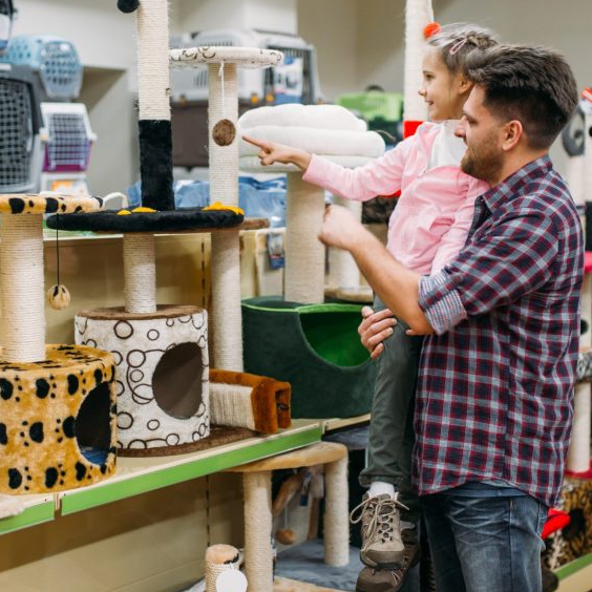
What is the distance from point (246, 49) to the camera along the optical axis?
2.21 meters

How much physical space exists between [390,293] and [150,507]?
1.06m

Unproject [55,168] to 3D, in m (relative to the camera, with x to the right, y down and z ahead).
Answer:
(-0.95, -0.50, 4.23)

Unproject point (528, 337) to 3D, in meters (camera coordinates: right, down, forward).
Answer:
(0.36, 0.06, 1.67)

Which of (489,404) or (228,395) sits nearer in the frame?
(489,404)

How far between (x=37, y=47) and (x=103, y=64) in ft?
3.68

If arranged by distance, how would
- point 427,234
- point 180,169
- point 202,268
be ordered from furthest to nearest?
point 180,169, point 202,268, point 427,234

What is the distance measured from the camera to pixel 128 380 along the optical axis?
78.0 inches

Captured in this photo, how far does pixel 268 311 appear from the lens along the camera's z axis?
232cm

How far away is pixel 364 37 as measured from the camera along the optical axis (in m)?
7.17

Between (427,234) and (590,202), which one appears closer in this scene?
(427,234)

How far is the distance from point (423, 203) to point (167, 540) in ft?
3.39

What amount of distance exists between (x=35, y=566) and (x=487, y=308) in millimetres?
1139

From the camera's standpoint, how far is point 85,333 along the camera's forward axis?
2014mm

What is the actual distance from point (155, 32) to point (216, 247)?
46 centimetres

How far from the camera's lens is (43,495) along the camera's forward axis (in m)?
1.74

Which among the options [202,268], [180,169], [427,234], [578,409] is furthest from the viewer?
[180,169]

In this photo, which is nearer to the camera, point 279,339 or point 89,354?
point 89,354

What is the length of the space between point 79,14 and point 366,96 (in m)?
1.54

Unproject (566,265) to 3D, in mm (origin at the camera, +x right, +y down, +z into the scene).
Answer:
(412, -47, 1648)

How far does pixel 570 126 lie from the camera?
11.2ft

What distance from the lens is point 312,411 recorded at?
2.35 meters

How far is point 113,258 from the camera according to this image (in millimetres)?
2312
